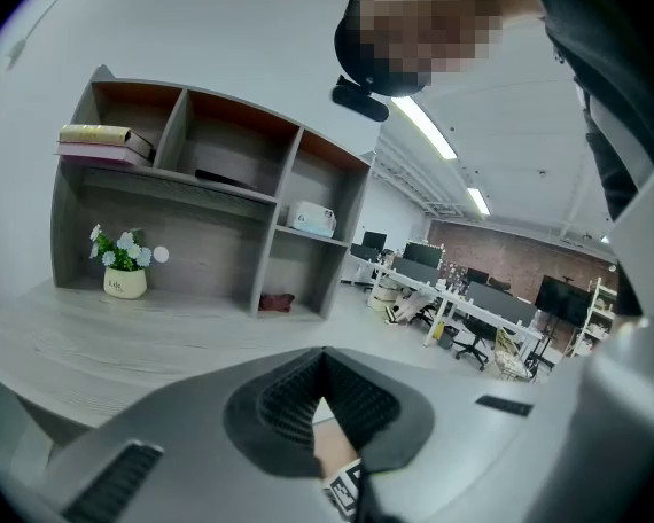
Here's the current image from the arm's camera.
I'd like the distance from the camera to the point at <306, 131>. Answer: The depth is 0.388 meters.
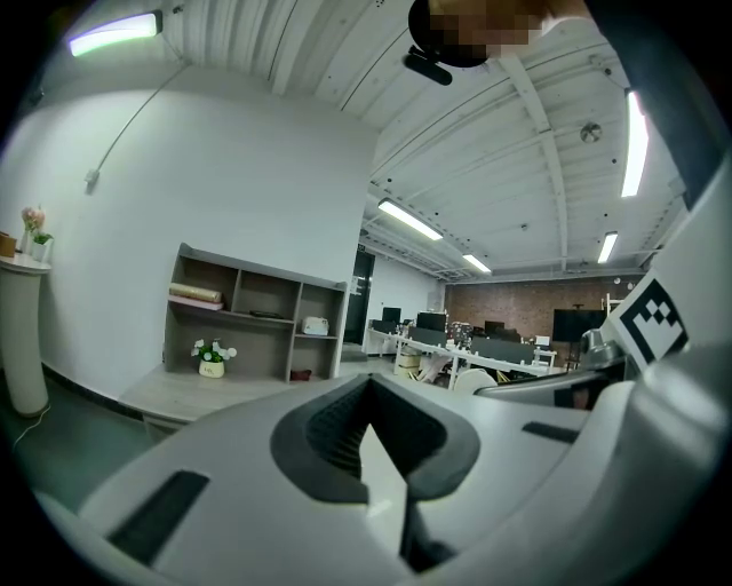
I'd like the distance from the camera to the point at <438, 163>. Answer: The depth is 1.522 meters.
